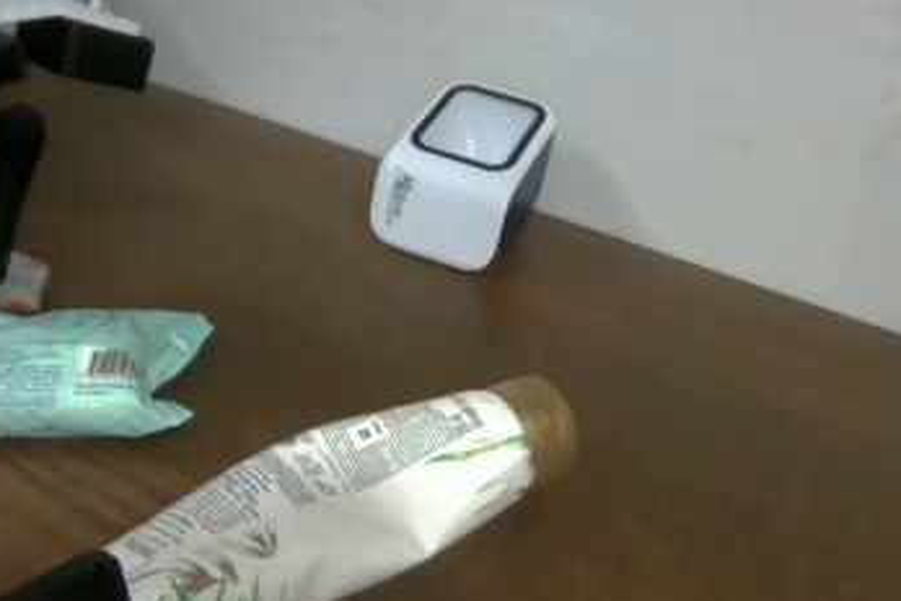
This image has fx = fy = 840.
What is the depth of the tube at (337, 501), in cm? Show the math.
Physical size ≈ 6.0 cm
Opposite edges: (307, 433), (374, 582)
Apparent size = √((374 − 307)² + (582 − 433)²) = 163 px
Distance from the camera = focal length × physical size / apparent size = 840 × 6.0 / 163 = 30.9 cm
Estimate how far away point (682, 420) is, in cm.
45.4
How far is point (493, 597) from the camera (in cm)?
32.0
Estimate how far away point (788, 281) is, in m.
0.625
